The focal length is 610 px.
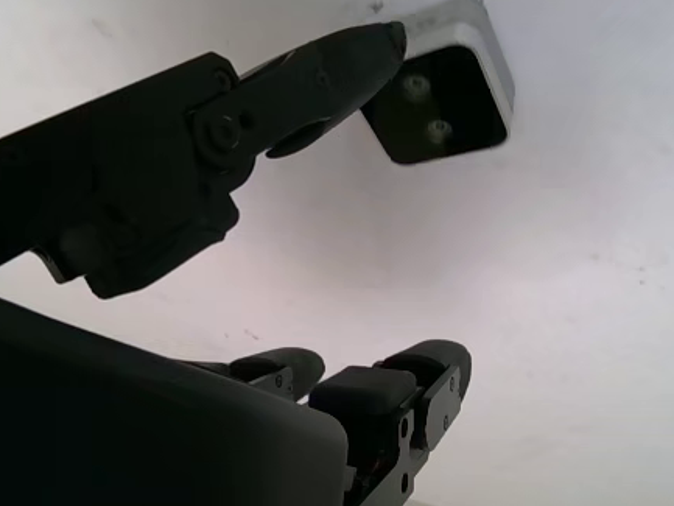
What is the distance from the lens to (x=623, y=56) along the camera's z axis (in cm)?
18.6

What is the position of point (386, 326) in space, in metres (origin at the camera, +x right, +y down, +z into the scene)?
(0.027, 0.041, 0.340)

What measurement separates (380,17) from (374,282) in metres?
0.146

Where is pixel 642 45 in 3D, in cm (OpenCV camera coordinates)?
(8.8, -6.0, 18.2)

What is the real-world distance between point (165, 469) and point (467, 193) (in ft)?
0.649

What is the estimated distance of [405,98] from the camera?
187 millimetres

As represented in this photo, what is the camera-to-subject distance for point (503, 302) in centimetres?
29.8

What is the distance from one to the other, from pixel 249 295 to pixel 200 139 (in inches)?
10.27

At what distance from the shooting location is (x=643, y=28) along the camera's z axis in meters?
0.179

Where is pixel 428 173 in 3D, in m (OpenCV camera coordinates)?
(0.035, -0.031, 0.240)

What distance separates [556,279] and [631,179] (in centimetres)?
6.6

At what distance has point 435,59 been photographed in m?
0.174

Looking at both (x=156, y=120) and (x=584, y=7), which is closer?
(x=156, y=120)

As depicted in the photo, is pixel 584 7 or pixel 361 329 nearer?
pixel 584 7

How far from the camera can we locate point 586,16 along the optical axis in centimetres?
17.9

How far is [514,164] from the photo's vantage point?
0.742ft

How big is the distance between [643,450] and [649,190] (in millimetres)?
256

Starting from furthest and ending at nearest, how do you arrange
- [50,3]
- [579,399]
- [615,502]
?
1. [615,502]
2. [579,399]
3. [50,3]

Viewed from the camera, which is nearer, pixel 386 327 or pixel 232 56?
pixel 232 56

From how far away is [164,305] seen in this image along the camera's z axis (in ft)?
1.247

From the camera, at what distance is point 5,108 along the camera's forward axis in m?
0.262

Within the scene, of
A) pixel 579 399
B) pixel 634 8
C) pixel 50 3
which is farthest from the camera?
pixel 579 399

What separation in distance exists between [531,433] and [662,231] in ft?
0.737
